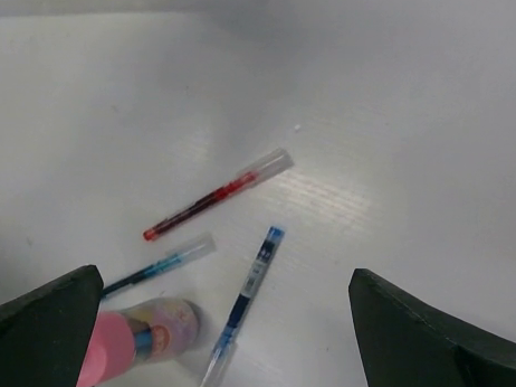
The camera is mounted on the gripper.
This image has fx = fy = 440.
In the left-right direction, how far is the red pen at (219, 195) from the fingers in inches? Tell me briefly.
Roughly 0.5 inches left for the red pen at (219, 195).

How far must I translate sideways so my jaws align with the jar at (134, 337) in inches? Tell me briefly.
About 2.4 inches left.

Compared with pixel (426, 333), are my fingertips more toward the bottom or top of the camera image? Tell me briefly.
The fingertips are closer to the top edge than pixel (426, 333).

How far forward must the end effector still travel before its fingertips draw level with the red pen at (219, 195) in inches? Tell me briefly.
Around 6.5 inches forward.

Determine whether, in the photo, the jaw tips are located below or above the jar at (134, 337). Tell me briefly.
The jaw tips appear above the jar at (134, 337) in the photo.

